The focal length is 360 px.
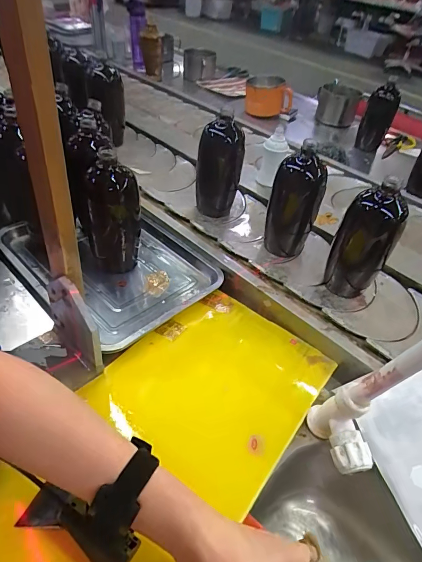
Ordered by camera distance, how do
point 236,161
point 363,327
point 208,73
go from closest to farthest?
point 363,327 → point 236,161 → point 208,73

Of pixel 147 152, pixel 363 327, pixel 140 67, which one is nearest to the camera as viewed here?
pixel 363 327

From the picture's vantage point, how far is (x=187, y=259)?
2.192ft

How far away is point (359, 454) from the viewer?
15.31 inches

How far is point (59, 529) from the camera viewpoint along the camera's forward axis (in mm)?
337

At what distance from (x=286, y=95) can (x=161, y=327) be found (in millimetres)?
1162

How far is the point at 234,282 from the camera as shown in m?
0.624

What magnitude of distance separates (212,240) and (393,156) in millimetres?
854

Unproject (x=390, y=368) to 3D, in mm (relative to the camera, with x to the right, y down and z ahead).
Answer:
(168, 82, 337)

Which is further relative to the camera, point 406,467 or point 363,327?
point 363,327

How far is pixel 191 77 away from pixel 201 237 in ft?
4.010

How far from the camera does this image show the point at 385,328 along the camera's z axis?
1.887 ft

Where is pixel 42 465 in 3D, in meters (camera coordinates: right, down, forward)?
(-0.138, 0.151, 0.295)

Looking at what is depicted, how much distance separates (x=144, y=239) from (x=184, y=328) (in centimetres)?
22.3

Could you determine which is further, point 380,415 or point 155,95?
point 155,95

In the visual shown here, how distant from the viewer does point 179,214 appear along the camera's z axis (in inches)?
29.17

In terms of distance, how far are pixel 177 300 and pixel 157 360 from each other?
117 millimetres

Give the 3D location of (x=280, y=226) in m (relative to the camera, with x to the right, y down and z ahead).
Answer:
(0.127, -0.099, 0.659)

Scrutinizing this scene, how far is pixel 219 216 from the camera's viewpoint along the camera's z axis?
29.90 inches

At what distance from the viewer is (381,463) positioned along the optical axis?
0.422 meters

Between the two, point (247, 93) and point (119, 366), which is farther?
point (247, 93)

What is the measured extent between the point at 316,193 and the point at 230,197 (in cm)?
21.4

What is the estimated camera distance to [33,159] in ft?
1.088
